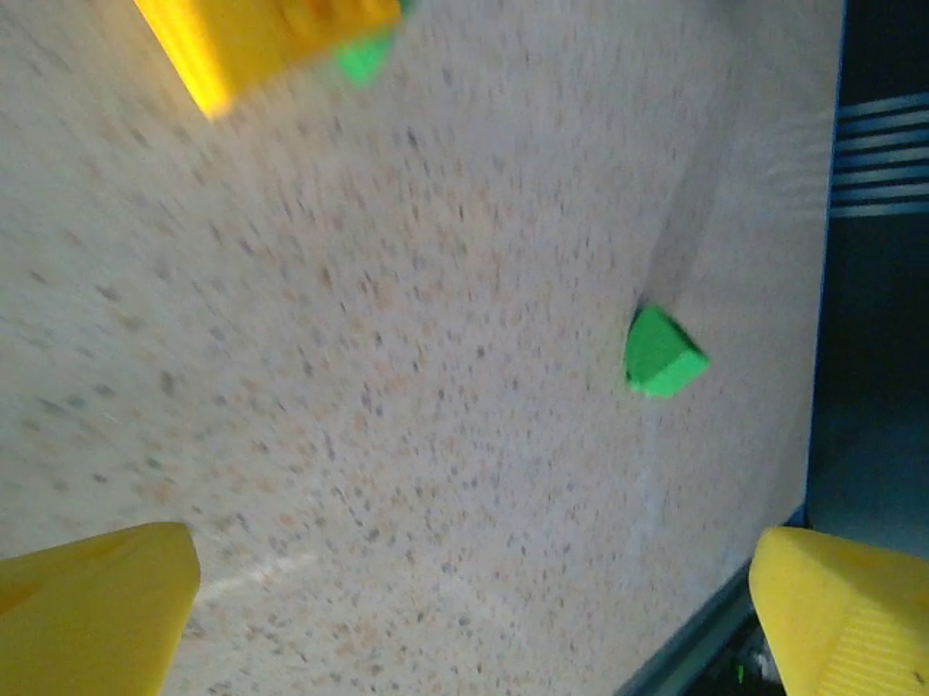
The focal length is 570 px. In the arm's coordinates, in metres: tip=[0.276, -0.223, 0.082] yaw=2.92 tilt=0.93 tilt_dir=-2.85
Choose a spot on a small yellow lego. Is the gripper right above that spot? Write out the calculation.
Small yellow lego: pixel (224, 44)
Going straight down, the gripper lands at: (257, 470)
Gap right in the image ≈ -0.021 m
Gap up in the image ≈ 0.087 m
Image right, in the arm's axes = (cos(yaw), sin(yaw)) = (cos(2.92), sin(2.92)) = (-0.976, 0.220)
Image up, in the arm's axes = (-sin(yaw), cos(yaw)) = (-0.220, -0.976)
Move = gap right × image right + gap up × image up = -0.021 × (-0.976, 0.220) + 0.087 × (-0.220, -0.976) = (0.001, -0.090) m
Target = tip + move = (0.276, -0.223) + (0.001, -0.090) = (0.277, -0.313) m
Distance to move = √(0.001² + (-0.090)²) = 0.090 m
Lined up (within 0.02 m)? 0.090 ≥ 0.02, so no
